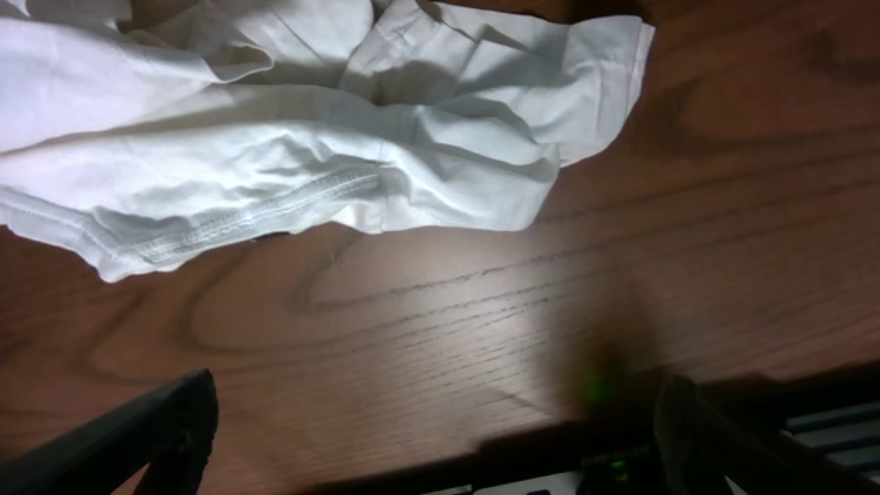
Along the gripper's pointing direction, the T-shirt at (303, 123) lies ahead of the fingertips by 12.0 cm.
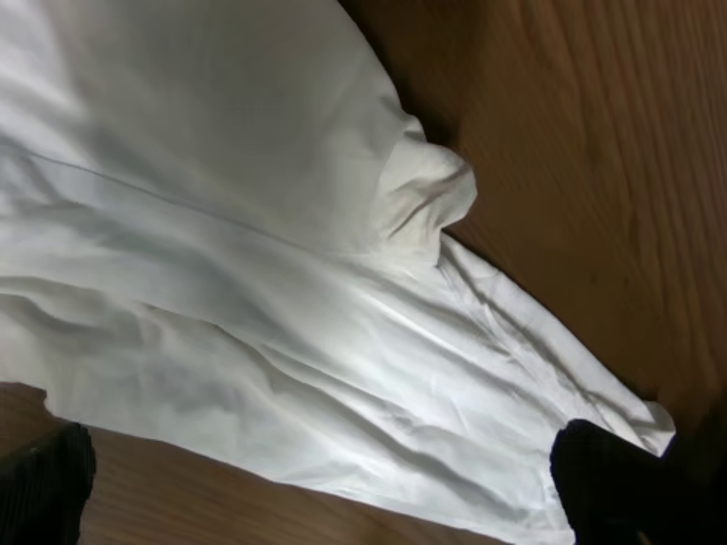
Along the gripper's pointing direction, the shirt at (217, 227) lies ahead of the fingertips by 13.3 cm.
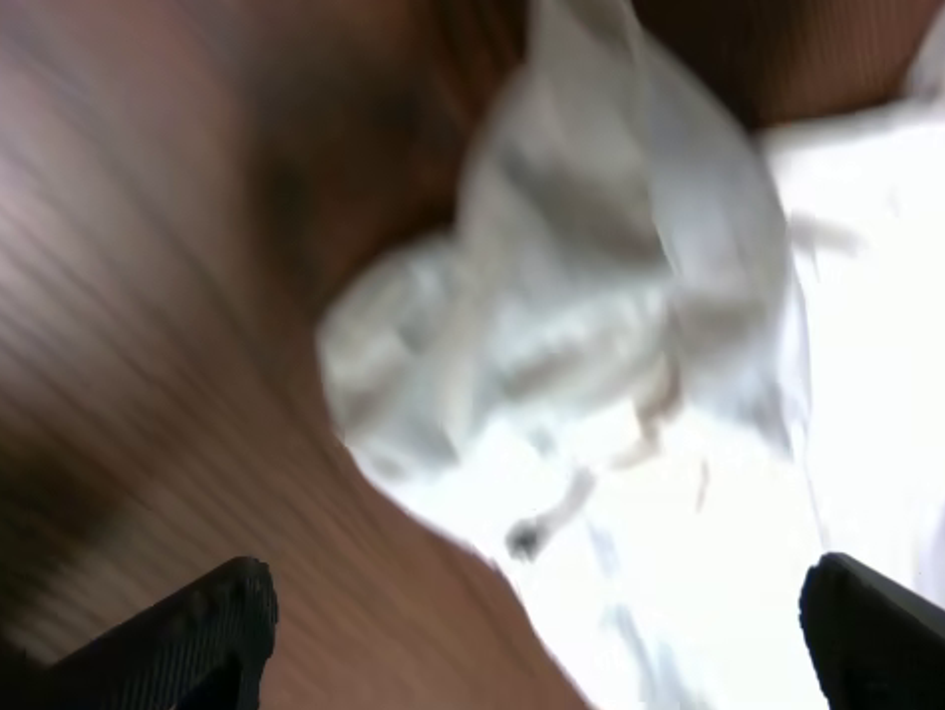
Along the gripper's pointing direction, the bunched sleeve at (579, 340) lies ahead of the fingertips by 8.8 cm.
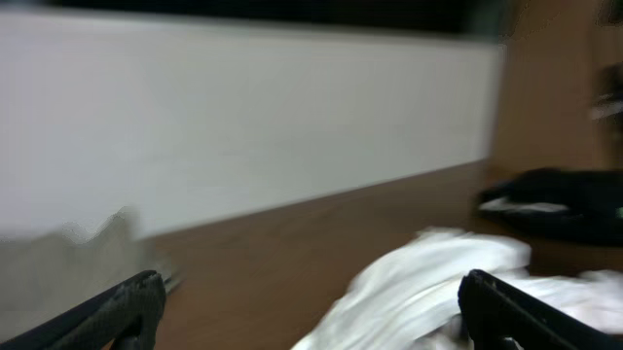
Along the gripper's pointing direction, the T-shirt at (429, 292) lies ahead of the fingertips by 16.3 cm.
